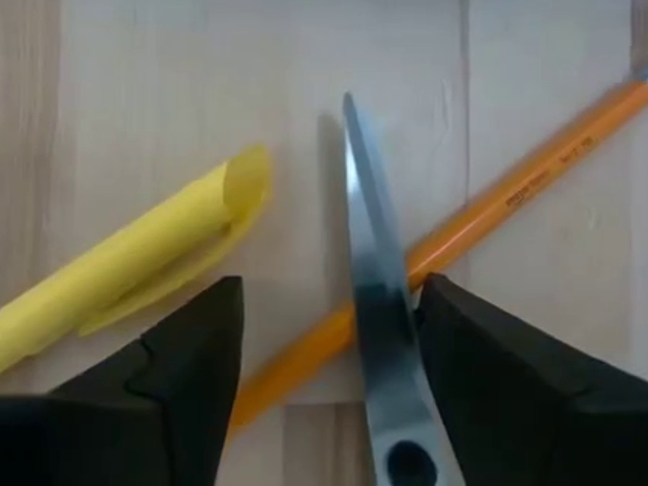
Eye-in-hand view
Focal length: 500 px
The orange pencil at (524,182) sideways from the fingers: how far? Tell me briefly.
Just about 46 mm to the right.
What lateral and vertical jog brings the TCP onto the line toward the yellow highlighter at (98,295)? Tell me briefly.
It needs 48 mm to the left and 6 mm up.
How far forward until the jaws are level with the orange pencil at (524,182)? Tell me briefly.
16 mm in the pointing direction.
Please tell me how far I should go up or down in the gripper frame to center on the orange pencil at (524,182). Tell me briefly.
Go 22 mm up.
